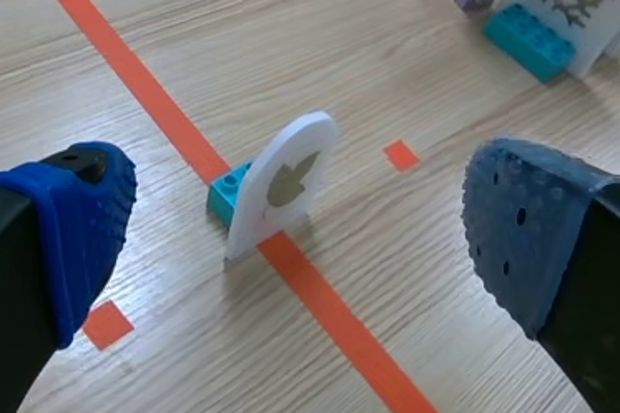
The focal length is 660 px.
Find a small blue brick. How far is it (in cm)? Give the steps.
Location: (514, 30)
Opposite edges: (495, 15), (562, 67)
Apparent size = √((562 - 495)² + (67 - 15)²) = 85 px
Physical size ≈ 6.6 cm
Depth = focal length × physical size / apparent size = 660 × 6.6 / 85 = 51.2 cm
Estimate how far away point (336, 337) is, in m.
0.34
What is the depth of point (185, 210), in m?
0.37
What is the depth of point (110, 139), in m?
0.39
